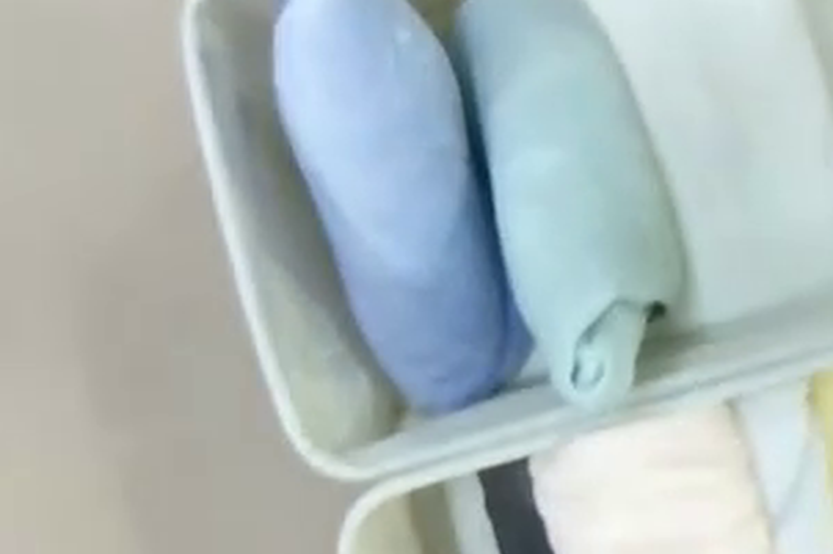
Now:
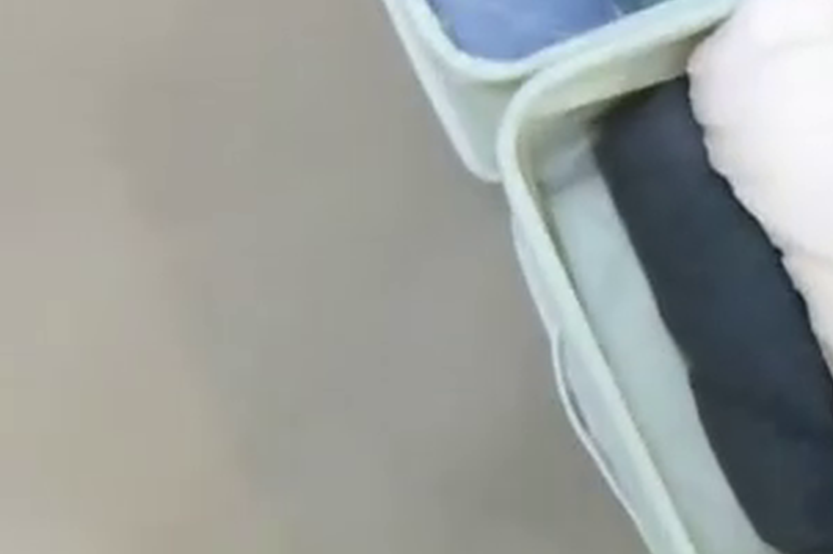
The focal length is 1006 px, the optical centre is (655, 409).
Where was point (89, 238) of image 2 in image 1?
[60, 415]
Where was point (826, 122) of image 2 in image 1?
[629, 553]
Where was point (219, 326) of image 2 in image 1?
[164, 515]
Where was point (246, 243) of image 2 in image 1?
[188, 450]
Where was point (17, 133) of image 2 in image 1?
[1, 304]
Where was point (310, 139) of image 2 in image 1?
[245, 367]
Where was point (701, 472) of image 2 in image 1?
out of view
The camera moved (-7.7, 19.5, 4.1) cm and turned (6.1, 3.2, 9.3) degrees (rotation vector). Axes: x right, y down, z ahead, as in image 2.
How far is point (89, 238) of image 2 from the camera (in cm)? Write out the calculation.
Same point in image 1: (60, 415)
Lens distortion: too large to triangulate
Depth ≈ 43.2 cm
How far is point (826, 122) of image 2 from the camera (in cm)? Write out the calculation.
Same point in image 1: (629, 553)
Lens distortion: too large to triangulate
Depth ≈ 33.0 cm
